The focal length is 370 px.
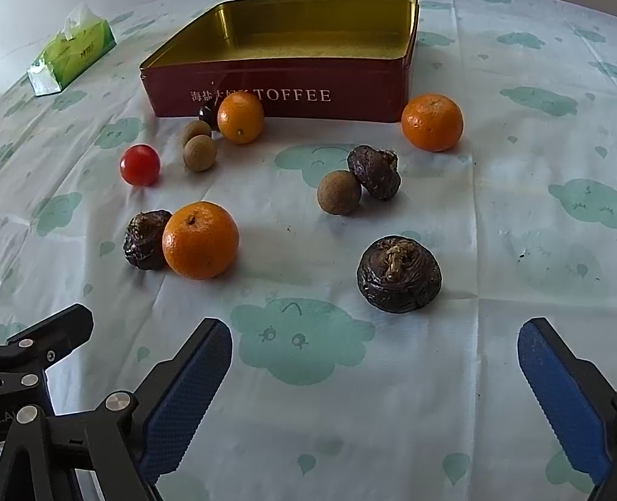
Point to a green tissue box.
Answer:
(72, 49)

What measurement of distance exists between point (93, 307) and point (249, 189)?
0.413 feet

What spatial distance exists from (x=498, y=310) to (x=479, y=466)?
77 mm

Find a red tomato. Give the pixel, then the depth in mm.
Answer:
(140, 165), 241 mm

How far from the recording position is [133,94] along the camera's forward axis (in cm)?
35.7

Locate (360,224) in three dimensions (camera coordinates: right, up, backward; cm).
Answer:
(2.9, 1.5, -20.7)

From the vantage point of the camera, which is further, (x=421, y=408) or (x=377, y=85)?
(x=377, y=85)

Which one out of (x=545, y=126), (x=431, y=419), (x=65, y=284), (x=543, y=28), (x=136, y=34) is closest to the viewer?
(x=431, y=419)

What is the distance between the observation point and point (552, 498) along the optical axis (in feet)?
0.347

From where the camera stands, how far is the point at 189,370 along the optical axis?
0.091m

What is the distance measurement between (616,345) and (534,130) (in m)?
0.176

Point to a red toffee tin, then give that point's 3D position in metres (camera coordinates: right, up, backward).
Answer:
(282,97), at (-0.023, 0.113, -0.262)

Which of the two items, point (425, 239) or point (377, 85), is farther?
point (377, 85)

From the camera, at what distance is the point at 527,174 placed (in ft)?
0.685

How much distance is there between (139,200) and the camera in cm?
24.8

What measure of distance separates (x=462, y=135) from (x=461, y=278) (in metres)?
0.120

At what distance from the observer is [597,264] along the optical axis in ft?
0.534

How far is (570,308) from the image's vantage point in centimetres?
15.3

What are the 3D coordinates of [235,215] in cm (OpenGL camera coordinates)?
(-4.5, 2.1, -22.4)

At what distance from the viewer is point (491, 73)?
0.288 m
